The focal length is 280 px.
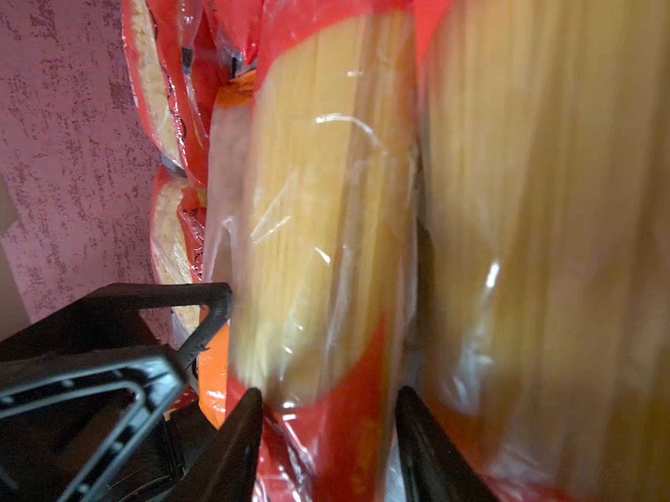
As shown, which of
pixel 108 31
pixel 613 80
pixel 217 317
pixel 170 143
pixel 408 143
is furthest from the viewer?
pixel 108 31

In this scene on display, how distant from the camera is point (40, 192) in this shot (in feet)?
1.304

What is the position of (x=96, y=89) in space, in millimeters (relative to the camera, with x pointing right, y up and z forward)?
(-358, 227, 404)

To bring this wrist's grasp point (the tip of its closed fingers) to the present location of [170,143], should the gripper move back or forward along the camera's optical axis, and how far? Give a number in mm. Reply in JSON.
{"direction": "forward", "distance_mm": 157}

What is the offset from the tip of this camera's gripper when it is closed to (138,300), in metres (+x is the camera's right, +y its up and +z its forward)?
(-0.100, 0.024, 0.051)

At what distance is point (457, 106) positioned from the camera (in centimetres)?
6.8

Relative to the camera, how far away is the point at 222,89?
19.5 centimetres

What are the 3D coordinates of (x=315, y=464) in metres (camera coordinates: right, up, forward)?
(-0.006, -0.055, 0.079)

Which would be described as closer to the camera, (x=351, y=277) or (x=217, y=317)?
(x=351, y=277)

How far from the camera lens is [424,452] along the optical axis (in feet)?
0.232

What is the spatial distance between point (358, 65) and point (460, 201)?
0.142 ft

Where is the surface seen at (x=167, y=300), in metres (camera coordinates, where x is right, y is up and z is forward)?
(-0.088, -0.024, 0.146)

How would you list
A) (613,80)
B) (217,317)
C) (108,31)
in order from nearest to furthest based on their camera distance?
(613,80)
(217,317)
(108,31)

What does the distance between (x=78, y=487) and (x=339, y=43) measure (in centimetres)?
15.1

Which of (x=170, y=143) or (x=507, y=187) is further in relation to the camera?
(x=170, y=143)

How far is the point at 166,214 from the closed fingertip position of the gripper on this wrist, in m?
0.263

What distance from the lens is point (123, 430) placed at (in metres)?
0.091

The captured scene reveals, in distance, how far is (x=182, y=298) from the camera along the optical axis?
0.145 metres

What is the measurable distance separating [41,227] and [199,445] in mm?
391

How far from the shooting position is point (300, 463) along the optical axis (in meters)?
0.080

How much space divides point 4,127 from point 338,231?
0.543m

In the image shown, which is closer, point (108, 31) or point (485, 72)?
point (485, 72)

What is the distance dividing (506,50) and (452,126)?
0.054 ft

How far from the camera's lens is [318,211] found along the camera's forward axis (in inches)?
3.14

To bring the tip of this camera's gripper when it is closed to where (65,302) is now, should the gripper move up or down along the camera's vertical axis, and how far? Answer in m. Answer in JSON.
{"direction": "down", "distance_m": 0.032}

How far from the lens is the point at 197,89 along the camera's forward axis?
0.181m

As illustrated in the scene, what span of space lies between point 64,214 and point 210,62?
1.386 ft
